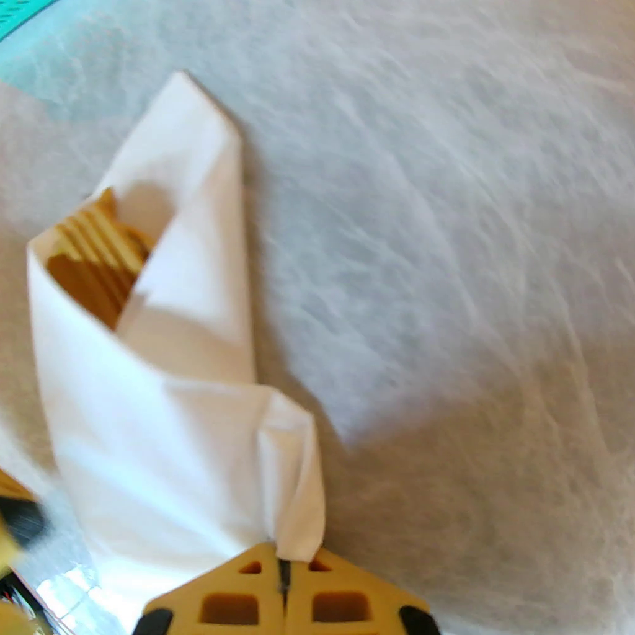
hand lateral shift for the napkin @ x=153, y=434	left: 3 centimetres
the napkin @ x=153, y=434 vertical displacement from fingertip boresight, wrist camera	up: 3 centimetres
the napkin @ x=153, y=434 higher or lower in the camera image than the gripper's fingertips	higher
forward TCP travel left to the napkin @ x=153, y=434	1 centimetre
